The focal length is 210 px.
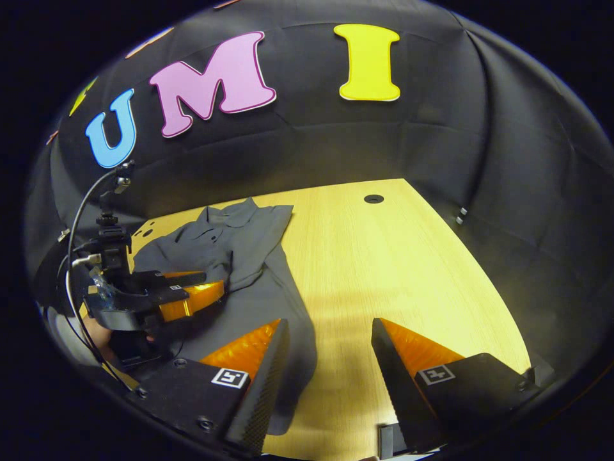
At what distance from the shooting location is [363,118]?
0.454 m

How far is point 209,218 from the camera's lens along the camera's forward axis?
1.965ft

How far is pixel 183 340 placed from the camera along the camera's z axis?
0.235 m

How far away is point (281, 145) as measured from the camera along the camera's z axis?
0.524m

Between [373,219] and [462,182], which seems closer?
[373,219]

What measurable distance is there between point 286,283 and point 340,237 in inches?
6.34

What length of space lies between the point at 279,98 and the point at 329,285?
0.490 m

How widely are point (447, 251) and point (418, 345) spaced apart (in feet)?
0.879

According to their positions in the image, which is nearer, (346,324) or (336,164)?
(346,324)

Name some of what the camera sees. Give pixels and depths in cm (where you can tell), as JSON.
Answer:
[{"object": "thin black cable", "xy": [73, 228]}, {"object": "shirt", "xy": [249, 282], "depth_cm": 33.2}]

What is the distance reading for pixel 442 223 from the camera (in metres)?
0.360

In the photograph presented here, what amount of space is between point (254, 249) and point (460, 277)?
1.221ft

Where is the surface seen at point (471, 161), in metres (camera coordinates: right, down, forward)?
(0.487, -0.244, 0.438)

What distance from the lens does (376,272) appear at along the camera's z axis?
30.1 cm

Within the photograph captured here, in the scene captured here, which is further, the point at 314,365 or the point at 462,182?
the point at 462,182

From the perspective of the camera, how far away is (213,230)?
0.535 m

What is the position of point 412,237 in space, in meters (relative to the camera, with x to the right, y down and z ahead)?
(0.198, 0.013, 0.349)

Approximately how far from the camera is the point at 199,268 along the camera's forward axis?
0.379m
